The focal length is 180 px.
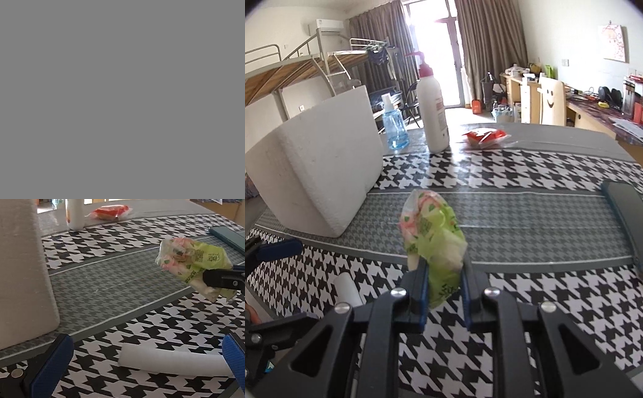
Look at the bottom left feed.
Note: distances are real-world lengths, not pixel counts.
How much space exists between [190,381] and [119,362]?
0.215ft

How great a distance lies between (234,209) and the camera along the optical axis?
2.884 feet

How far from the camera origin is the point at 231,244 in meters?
0.32

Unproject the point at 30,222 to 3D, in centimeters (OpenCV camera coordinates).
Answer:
(-6.0, -4.5, 9.5)

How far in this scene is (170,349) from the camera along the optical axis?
0.17 meters

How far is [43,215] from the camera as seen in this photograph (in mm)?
394

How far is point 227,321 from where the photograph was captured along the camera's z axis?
7.44 inches

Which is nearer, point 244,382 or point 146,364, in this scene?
point 244,382

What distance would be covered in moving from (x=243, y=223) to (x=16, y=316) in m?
1.32

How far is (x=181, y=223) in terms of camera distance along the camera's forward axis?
15.35 inches

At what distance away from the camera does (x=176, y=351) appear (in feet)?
0.51

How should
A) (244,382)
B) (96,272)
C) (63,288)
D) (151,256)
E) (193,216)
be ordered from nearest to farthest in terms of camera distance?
(244,382) < (63,288) < (96,272) < (151,256) < (193,216)

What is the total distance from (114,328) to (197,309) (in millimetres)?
101

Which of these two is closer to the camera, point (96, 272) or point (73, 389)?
point (73, 389)

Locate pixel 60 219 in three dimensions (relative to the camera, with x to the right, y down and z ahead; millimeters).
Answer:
(-151, -178, 374)

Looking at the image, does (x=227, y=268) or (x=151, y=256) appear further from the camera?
(x=151, y=256)

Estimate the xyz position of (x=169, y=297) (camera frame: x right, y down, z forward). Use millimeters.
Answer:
(57, -1, 216)

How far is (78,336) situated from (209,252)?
157 mm

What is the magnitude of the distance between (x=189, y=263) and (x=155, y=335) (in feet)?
0.27

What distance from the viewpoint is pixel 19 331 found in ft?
0.49

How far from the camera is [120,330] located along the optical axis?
181 millimetres

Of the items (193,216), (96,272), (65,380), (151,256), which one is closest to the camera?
(65,380)

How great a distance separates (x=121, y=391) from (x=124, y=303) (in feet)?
0.33
